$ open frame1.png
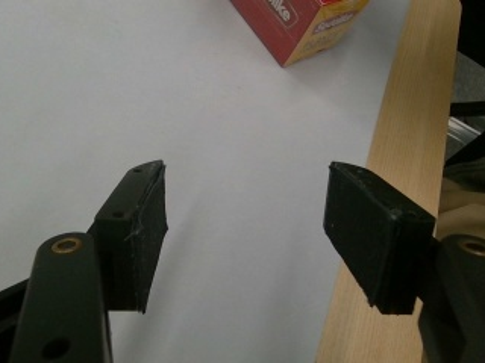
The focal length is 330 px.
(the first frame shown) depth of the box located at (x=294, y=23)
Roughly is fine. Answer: Around 210 mm.
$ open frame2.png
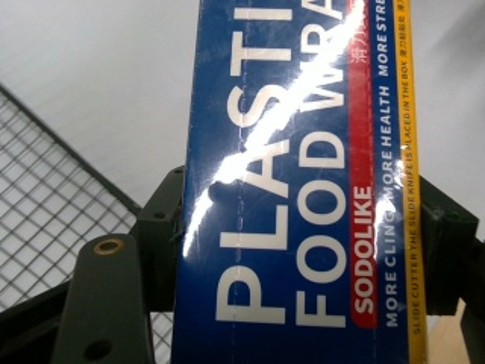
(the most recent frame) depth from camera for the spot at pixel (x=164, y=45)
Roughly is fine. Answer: Around 283 mm.
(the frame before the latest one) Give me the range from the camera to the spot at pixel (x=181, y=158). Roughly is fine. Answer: Around 183 mm.
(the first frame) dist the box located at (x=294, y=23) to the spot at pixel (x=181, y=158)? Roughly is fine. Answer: Around 113 mm.
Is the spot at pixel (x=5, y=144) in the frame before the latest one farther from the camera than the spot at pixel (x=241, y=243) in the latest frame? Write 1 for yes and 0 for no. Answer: 1
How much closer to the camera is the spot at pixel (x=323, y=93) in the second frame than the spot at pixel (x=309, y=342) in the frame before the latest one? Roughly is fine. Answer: 94 mm.
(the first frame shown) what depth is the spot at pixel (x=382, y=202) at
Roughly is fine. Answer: Around 82 mm.
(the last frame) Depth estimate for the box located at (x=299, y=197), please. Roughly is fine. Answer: Around 73 mm.
